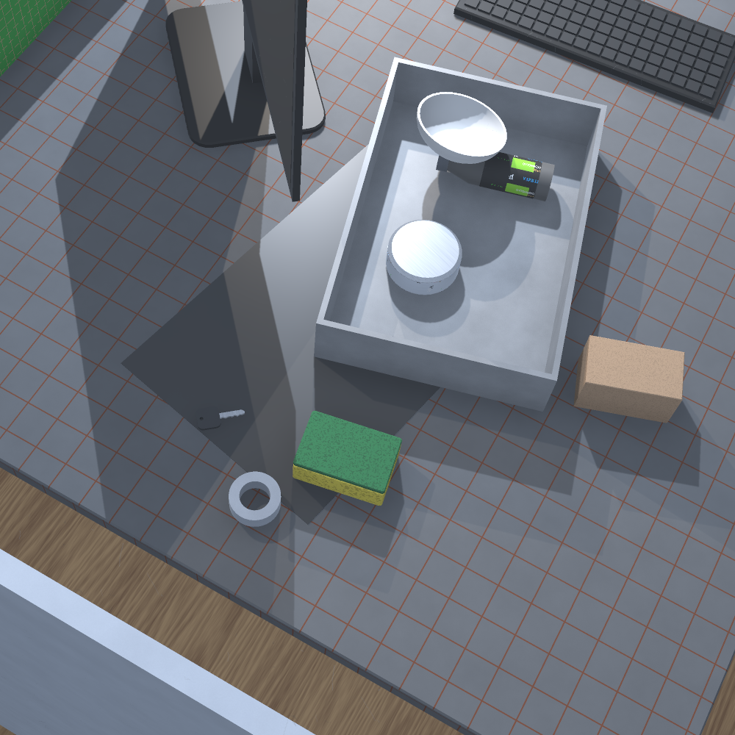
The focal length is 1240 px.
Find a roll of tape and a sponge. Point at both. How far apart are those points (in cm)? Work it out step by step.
Roll of tape: at (249, 483), depth ≈ 128.6 cm
Sponge: at (346, 458), depth ≈ 127.9 cm
Offset in the image plane ≈ 10.4 cm
Depth offset = 128.6 − 127.9 = 0.7 cm
Total distance = √(offset in the image plane² + depth offset²) = √(10.4² + 0.7²) = 10.4 cm
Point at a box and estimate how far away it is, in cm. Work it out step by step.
Position in the image: (629, 379)
Edge pixels: (577, 369), (682, 388)
Apparent size = √((682 − 577)² + (388 − 369)²) = 107 px
Real size ≈ 11.3 cm
Depth = focal length × real size ÷ apparent size = 1240 × 11.3 ÷ 107 = 131.0 cm
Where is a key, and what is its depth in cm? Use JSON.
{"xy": [213, 417], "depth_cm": 133.0}
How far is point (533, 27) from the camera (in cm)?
160.3
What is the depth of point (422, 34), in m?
1.607
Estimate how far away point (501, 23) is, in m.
1.606
